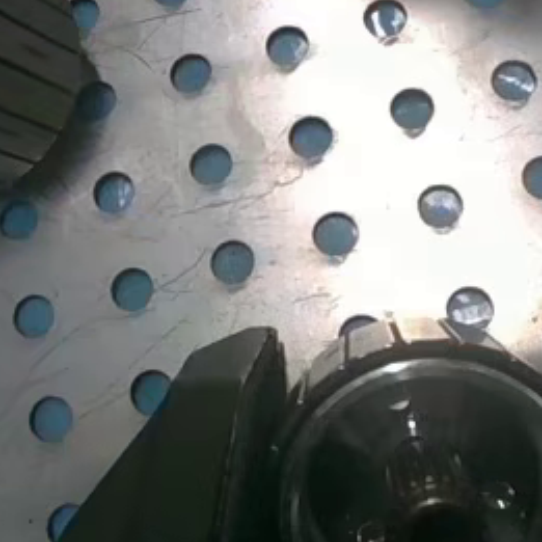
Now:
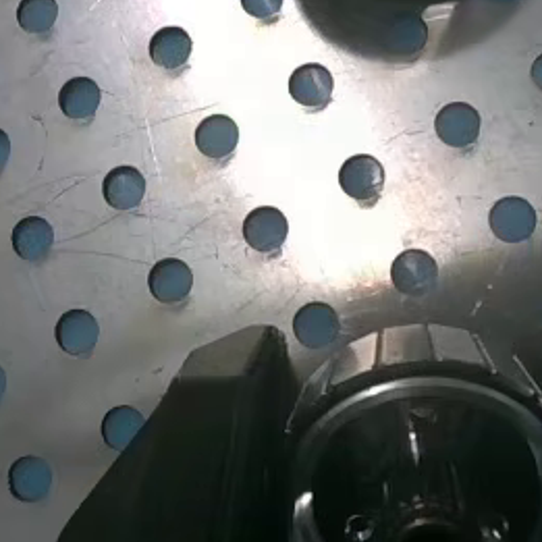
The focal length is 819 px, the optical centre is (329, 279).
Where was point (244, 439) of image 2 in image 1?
on the gripper
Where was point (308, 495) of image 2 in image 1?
moved
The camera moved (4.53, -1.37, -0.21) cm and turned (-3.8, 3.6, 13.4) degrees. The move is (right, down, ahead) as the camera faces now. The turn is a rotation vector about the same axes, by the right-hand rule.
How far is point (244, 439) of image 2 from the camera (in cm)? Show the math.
In image 1: it moves with the camera, so can't triangulate
Estimated depth ≈ 7.9 cm
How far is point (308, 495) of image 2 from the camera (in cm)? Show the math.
In image 1: it moved, so can't triangulate
Estimated depth ≈ 9.0 cm
